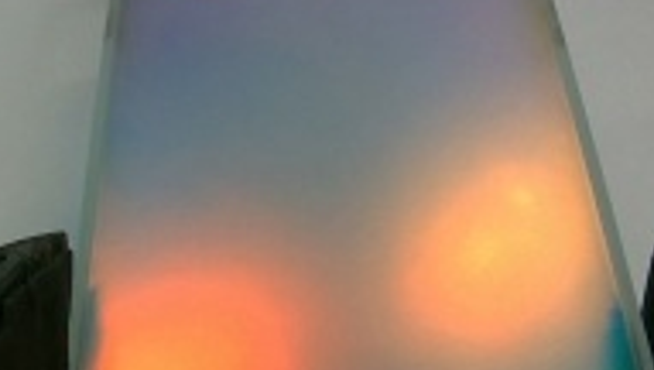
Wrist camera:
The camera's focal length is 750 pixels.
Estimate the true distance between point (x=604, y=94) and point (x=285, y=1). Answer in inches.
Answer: That's roughly 3.3 inches.
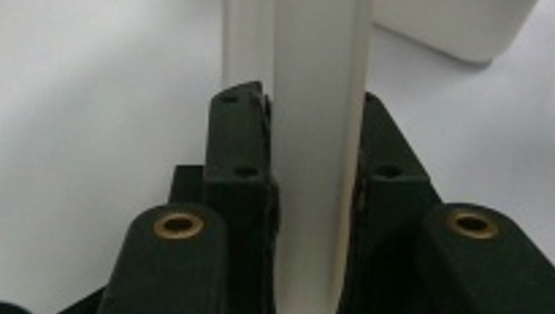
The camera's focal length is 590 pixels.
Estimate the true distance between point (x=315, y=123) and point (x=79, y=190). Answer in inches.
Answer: That's roughly 7.0 inches.
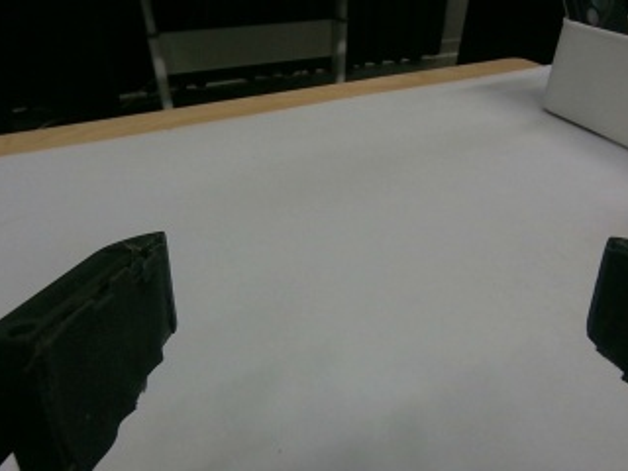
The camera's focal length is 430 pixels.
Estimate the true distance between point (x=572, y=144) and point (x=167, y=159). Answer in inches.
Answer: That's roughly 15.0 inches.
